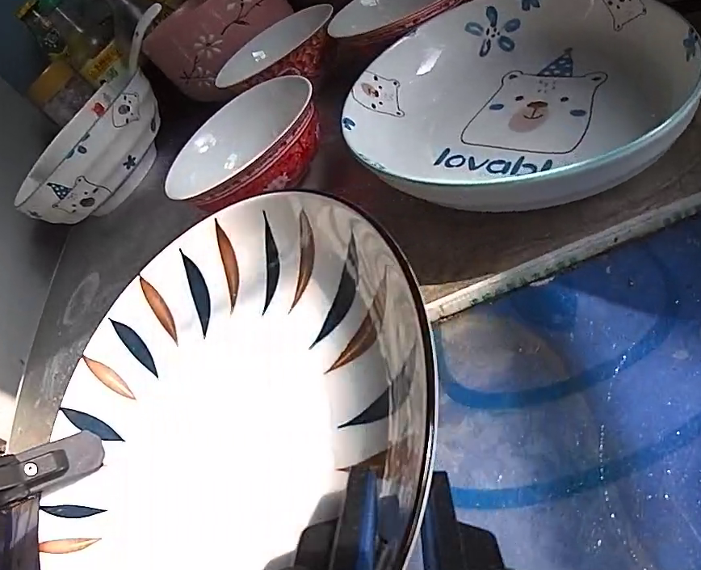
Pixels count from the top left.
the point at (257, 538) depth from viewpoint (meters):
0.147
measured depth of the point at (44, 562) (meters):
0.151
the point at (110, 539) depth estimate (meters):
0.168
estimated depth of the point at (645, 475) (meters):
0.120
